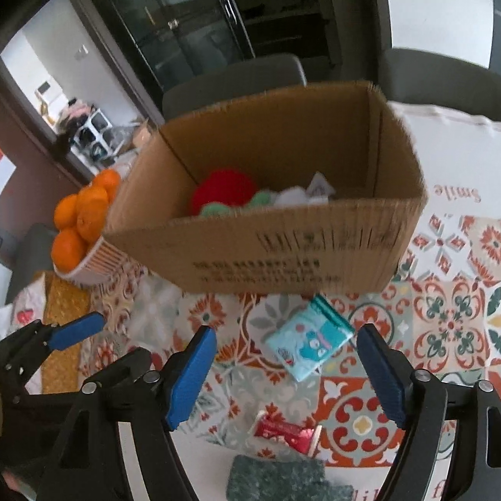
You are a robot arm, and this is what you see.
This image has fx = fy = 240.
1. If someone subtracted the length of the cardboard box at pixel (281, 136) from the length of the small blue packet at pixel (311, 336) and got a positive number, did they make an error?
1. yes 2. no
1.
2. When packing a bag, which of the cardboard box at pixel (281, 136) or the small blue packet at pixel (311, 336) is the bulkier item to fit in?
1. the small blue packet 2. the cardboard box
2.
